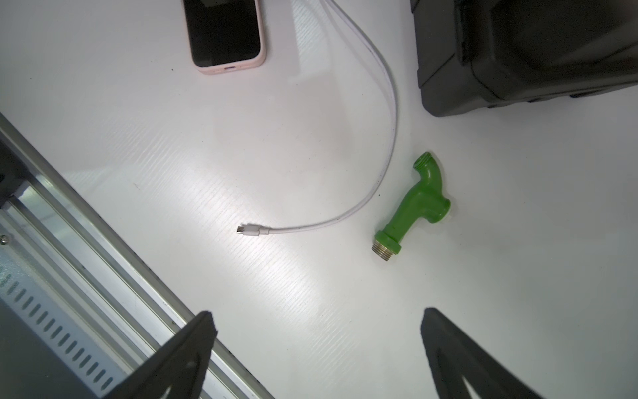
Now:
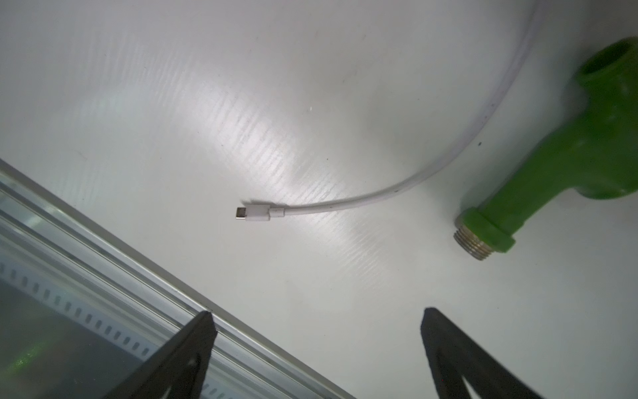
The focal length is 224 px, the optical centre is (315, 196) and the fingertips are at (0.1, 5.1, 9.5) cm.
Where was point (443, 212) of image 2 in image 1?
[365, 234]
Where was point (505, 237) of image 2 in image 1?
[396, 244]
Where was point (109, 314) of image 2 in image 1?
[95, 340]
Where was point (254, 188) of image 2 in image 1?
[250, 216]
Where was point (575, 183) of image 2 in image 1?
[422, 214]
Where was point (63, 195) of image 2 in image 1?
[108, 213]
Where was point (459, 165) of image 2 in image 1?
[370, 206]
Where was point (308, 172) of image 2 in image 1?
[286, 207]
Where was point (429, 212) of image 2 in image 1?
[358, 235]
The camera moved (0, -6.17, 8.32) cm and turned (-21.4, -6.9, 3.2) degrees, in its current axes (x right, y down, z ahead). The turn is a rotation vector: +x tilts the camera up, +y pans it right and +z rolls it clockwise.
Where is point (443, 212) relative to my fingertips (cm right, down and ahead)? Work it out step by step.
In image 1: (365, 234)
Lens distortion: small
Without the rotation = (365, 234) rotated by (21.4, 6.9, -3.2) degrees = (395, 145)
Disparity in y = 145 - 212 = -67 px
Pixels from centre = 145 - 196 = -51 px
Depth = (focal length * move down - pixels from centre * move ahead) / disparity = (224 * (-6.17) - (-51) * 8.32) / (-67) = (-1382.08 - (-424.32)) / (-67) = -957.76 / (-67) = 14.3 cm
Right of the camera = (x - centre x) * depth / focal length = (443 - 315) * 14.3 / 224 = 8.2 cm
Down from the camera = (y - centre y) * depth / focal length = (212 - 196) * 14.3 / 224 = 1.0 cm
Offset = (right, down, depth) - fingertips = (8.2, 1.0, 14.3) - (0.1, 5.1, 9.5) = (8.1, -4.1, 4.8) cm
Between the fingers? no
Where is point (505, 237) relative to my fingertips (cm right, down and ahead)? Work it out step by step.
In image 1: (396, 244)
Lens distortion: small
Without the rotation = (396, 244) rotated by (21.4, 6.9, -3.2) degrees = (428, 154)
Disparity in y = 154 - 237 = -83 px
Pixels from centre = 154 - 196 = -42 px
Depth = (focal length * move down - pixels from centre * move ahead) / disparity = (224 * (-6.17) - (-42) * 8.32) / (-83) = (-1382.08 - (-349.44)) / (-83) = -1032.64 / (-83) = 12.4 cm
Right of the camera ≈ 10.5 cm
Down from the camera ≈ 2.1 cm
Offset = (right, down, depth) - fingertips = (10.5, 2.1, 12.4) - (0.1, 5.1, 9.5) = (10.4, -3.0, 2.9) cm
Between the fingers? no
